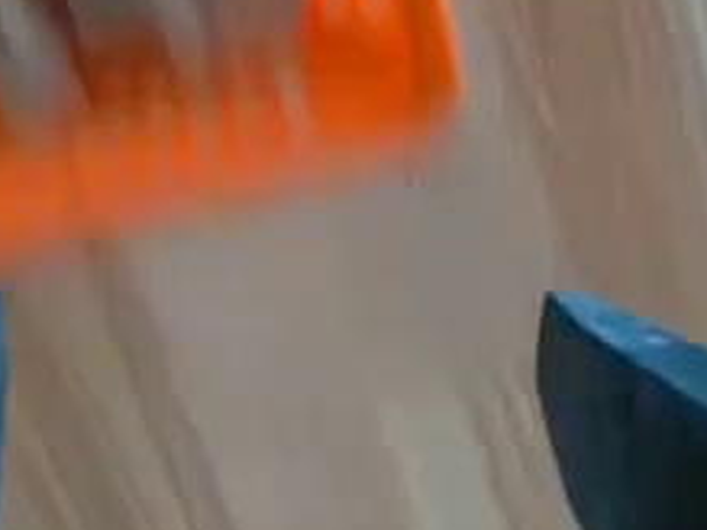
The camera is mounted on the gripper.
point (276, 121) camera distance ... 14.9 centimetres
point (450, 127) range from camera ... 20.1 centimetres
depth reading for point (230, 392) ... 21.0 centimetres
point (314, 82) vs point (288, 247) nearer camera ... point (314, 82)
distance camera to point (59, 263) ... 19.9 centimetres
depth reading for point (56, 382) ... 20.5 centimetres
measured distance point (314, 82) to point (276, 121) ... 1.3 centimetres
